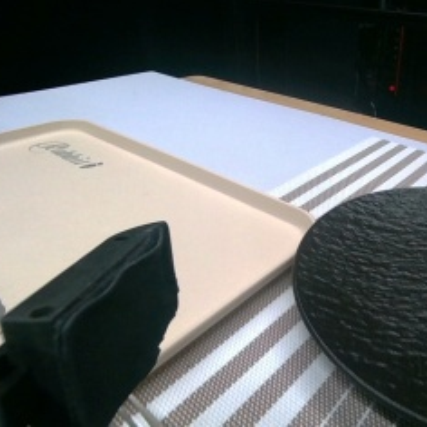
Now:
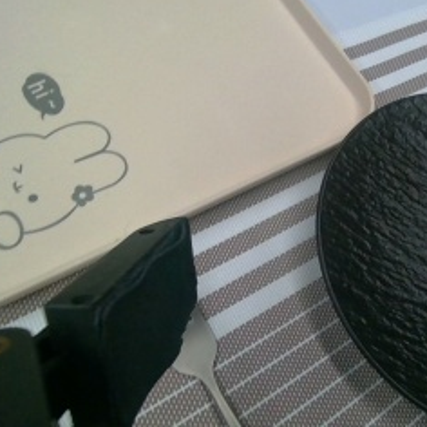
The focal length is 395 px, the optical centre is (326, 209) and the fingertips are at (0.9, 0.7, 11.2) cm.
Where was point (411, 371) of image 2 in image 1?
out of view
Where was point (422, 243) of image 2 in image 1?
[413, 306]
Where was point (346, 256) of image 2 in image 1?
[344, 334]
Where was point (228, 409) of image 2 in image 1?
out of view
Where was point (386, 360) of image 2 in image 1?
out of view
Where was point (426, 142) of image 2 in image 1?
[372, 232]
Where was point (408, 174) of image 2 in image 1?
[370, 259]
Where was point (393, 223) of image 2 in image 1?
[377, 298]
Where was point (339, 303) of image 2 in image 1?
[360, 377]
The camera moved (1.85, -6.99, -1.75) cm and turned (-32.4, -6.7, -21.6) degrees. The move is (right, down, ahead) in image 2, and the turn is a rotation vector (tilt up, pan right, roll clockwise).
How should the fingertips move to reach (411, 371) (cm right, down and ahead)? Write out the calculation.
In image 1: out of view, so can't triangulate
Depth by eye ≈ 19.3 cm
Right of the camera = (x − centre x) × depth / focal length = (411 − 326) × 19.3 / 395 = 4.2 cm
Down from the camera = (y − centre y) × depth / focal length = (371 − 209) × 19.3 / 395 = 7.9 cm
From the fingertips = (right, down, depth) − fingertips = (4.2, 7.9, 19.3) − (0.9, 0.7, 11.2) = (3.3, 7.2, 8.1) cm
Between the fingers? no
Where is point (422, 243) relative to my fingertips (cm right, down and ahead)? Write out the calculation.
In image 1: (413, 306)
Lens distortion: small
Without the rotation = (413, 306) rotated by (32.4, 6.7, 21.6) degrees = (463, 117)
Shift in y = 117 − 243 = -126 px
Pixels from centre = 117 − 209 = -92 px
Depth = (focal length × move down − pixels from centre × move ahead) / shift = (395 × (-6.99) − (-92) × (-1.75)) / (-126) = (-2761.05 − 161) / (-126) = -2922.05 / (-126) = 23.2 cm
Right of the camera = (x − centre x) × depth / focal length = (422 − 326) × 23.2 / 395 = 5.6 cm
Down from the camera = (y − centre y) × depth / focal length = (243 − 209) × 23.2 / 395 = 2.0 cm
From the fingertips = (right, down, depth) − fingertips = (5.6, 2.0, 23.2) − (0.9, 0.7, 11.2) = (4.7, 1.3, 12.0) cm
Between the fingers? no
